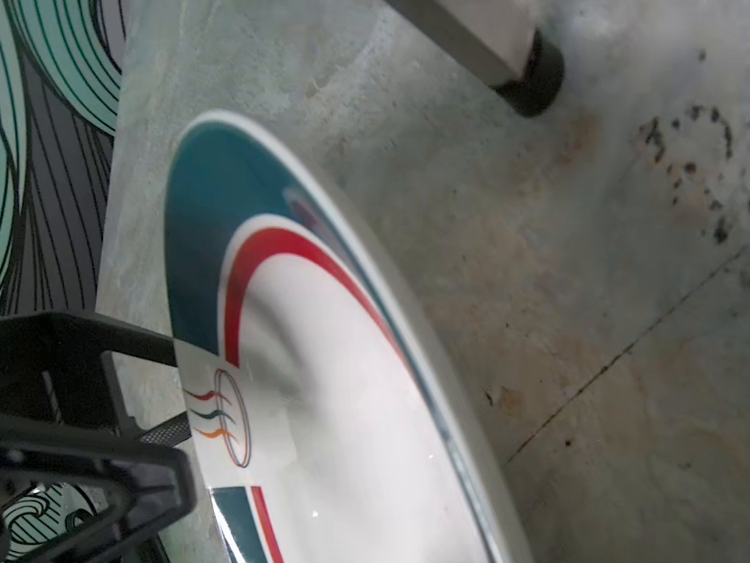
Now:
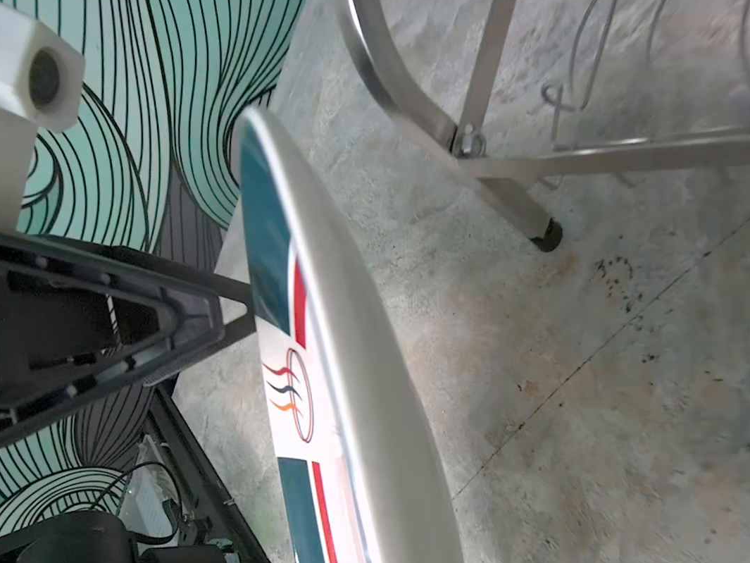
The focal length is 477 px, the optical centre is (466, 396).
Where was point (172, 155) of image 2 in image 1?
[17, 37]
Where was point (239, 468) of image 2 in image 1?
hidden
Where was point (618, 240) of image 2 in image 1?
[697, 65]
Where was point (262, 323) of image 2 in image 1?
moved
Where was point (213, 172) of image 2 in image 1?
[85, 60]
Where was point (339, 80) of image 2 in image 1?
out of view
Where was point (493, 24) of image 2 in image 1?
out of view
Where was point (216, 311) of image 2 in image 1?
moved
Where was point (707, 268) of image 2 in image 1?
out of view
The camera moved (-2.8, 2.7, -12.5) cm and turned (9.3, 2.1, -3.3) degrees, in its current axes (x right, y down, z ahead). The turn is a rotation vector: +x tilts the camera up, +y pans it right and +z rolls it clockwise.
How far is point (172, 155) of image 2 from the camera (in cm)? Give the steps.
In image 1: (17, 37)
Lens distortion: small, but non-square pixels can throw off triangulation
Estimated depth ≈ 52.1 cm
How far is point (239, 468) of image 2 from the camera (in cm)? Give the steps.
In image 1: hidden, so can't triangulate
Estimated depth ≈ 43.7 cm
